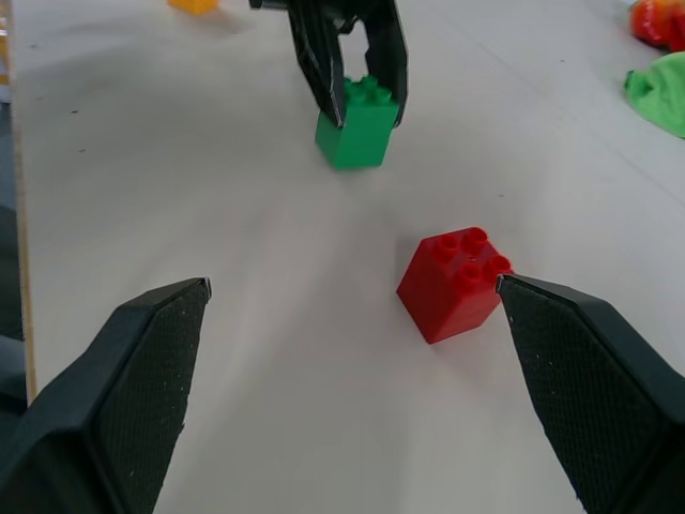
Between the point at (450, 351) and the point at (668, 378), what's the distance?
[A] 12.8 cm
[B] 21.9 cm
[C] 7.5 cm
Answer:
[A] 12.8 cm
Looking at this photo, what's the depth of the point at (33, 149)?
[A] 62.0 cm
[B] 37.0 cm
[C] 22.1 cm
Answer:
[C] 22.1 cm
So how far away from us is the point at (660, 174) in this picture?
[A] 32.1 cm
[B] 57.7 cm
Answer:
[A] 32.1 cm
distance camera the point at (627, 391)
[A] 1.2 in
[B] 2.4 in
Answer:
[B] 2.4 in
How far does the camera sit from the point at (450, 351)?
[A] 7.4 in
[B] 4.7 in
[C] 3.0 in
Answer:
[A] 7.4 in
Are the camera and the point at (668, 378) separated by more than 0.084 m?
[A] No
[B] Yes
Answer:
[A] No
